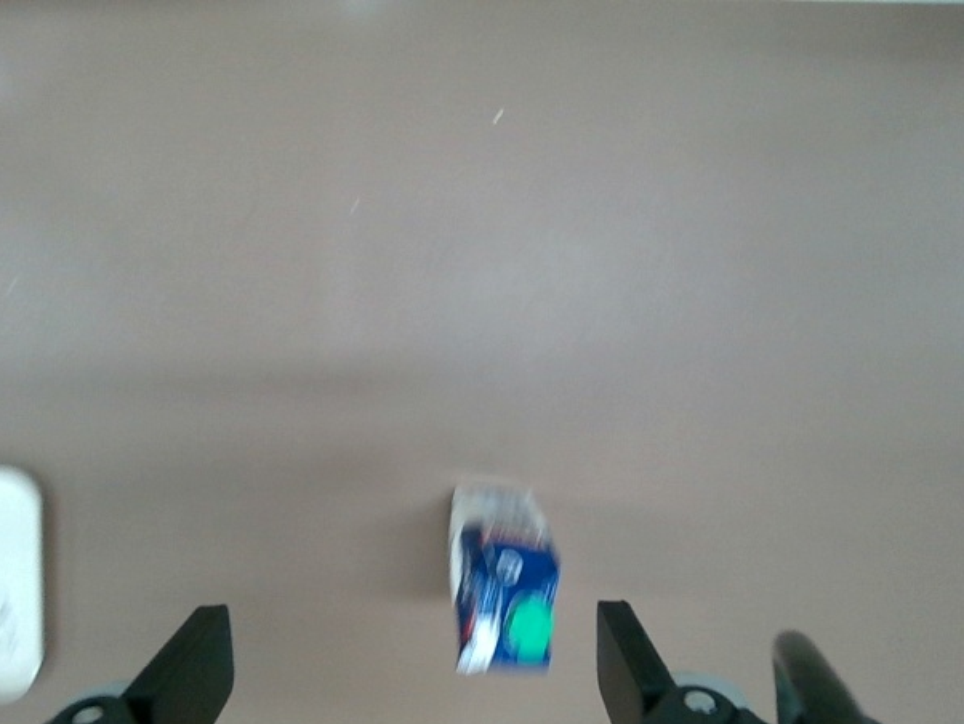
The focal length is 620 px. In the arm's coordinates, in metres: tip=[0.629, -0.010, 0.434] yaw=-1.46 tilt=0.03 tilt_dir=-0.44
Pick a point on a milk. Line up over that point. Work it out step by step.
Milk: pixel (503, 596)
Where the gripper would land: (432, 409)
Gap right in the picture ≈ 0.049 m
Gap up in the picture ≈ -0.105 m
Picture right, in the arm's axes = (cos(yaw), sin(yaw)) = (cos(-1.46), sin(-1.46)) = (0.111, -0.994)
Picture up, in the arm's axes = (-sin(yaw), cos(yaw)) = (0.994, 0.111)
Move = gap right * picture right + gap up * picture up = 0.049 * (0.111, -0.994) + (-0.105) * (0.994, 0.111) = (-0.099, -0.060) m
Goal = tip + move = (0.629, -0.010) + (-0.099, -0.060) = (0.530, -0.070) m
Distance to move = sqrt((-0.099)^2 + (-0.060)^2) = 0.116 m
Lined up before moving (within 0.02 m)? 0.116 >= 0.02, so no
